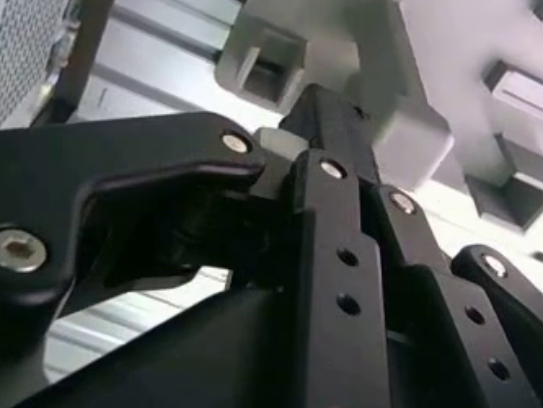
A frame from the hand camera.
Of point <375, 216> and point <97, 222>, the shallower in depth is point <97, 222>.
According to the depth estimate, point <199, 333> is 0.080 metres from the camera.
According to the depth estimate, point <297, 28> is 0.353 metres from the camera.
